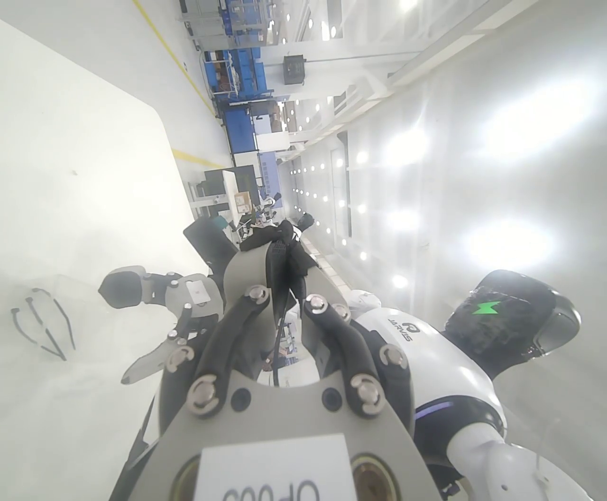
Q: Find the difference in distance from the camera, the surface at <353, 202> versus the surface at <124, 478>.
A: 5.56 metres
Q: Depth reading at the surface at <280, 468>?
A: 0.05 metres
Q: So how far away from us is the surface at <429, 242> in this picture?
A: 3.88 metres
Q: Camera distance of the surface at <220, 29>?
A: 3.91 metres
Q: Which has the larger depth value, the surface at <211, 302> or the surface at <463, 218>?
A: the surface at <463, 218>
